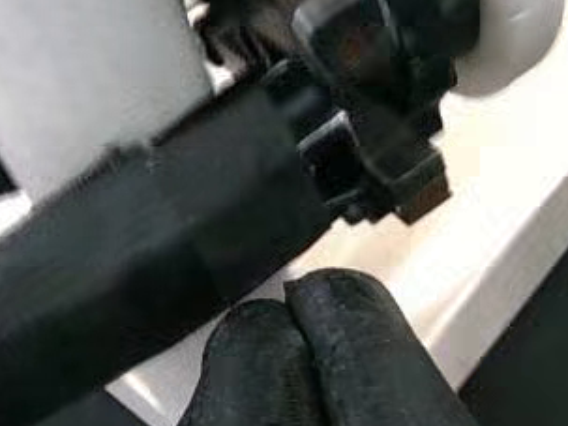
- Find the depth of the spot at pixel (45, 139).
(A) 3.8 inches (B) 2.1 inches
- A
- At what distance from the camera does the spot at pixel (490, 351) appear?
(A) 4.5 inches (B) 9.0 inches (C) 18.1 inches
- B
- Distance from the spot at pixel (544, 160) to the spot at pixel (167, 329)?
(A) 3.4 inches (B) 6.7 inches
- B
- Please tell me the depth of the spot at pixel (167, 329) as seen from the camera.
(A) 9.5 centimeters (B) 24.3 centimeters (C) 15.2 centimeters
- A
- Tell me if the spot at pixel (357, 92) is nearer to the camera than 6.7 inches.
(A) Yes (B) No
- A
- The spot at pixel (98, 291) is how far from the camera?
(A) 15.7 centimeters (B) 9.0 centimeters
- B
